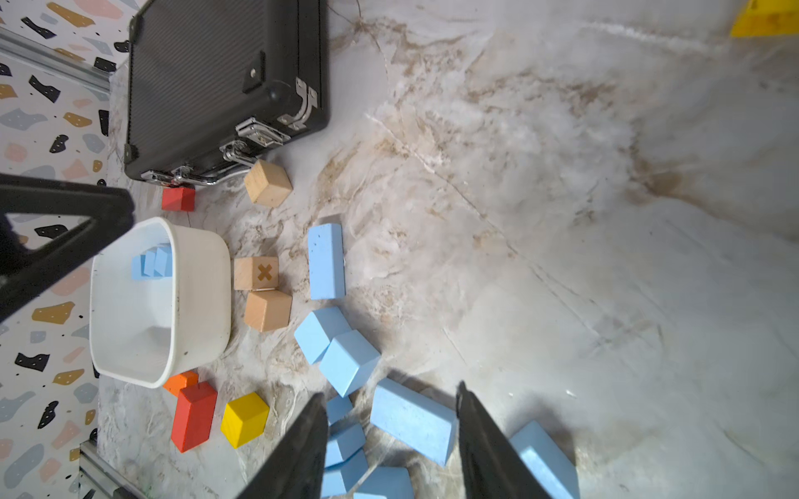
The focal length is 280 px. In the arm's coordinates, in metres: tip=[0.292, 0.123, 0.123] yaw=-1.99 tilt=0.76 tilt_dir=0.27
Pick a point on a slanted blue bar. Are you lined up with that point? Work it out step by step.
Slanted blue bar: at (413, 421)
Where the gripper would land if it went straight down: (480, 343)
Error right in the image ≈ -0.043 m
Error up in the image ≈ -0.051 m
Image right, in the arm's axes = (cos(yaw), sin(yaw)) = (cos(-1.99), sin(-1.99)) = (-0.407, -0.913)
Image up, in the arm's axes = (-sin(yaw), cos(yaw)) = (0.913, -0.407)
Move = error right × image right + error up × image up = -0.043 × (-0.407, -0.913) + (-0.051) × (0.913, -0.407) = (-0.029, 0.060) m
Goal = tip + move = (0.292, 0.123) + (-0.029, 0.060) = (0.263, 0.183) m
Length of the move = √((-0.029)² + 0.060²) = 0.067 m
Lined up (within 0.02 m)? 0.067 ≥ 0.02, so no
